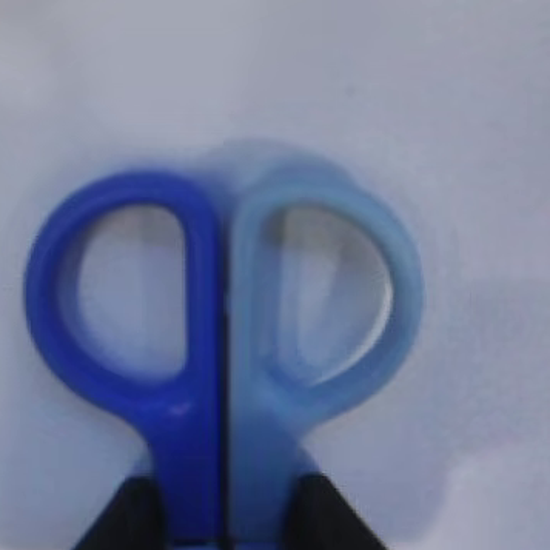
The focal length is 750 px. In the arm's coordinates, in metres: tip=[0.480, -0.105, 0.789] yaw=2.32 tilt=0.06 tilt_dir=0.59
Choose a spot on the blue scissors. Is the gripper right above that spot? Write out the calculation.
Blue scissors: at (221, 362)
Going straight down, the gripper lands at: (219, 499)
Offset right in the image ~ 0.000 m
Offset up in the image ~ 0.028 m
Image right, in the arm's axes = (cos(yaw), sin(yaw)) = (cos(2.32), sin(2.32)) = (-0.681, 0.732)
Image up, in the arm's axes = (-sin(yaw), cos(yaw)) = (-0.732, -0.681)
Move = offset right * image right + offset up * image up = 0.000 * (-0.681, 0.732) + 0.028 * (-0.732, -0.681) = (-0.020, -0.019) m
New position = tip + move = (0.480, -0.105) + (-0.020, -0.019) = (0.460, -0.124) m
Distance to move = sqrt((-0.020)**2 + (-0.019)**2) = 0.028 m
Lined up (within 0.02 m)? 0.028 >= 0.02, so no
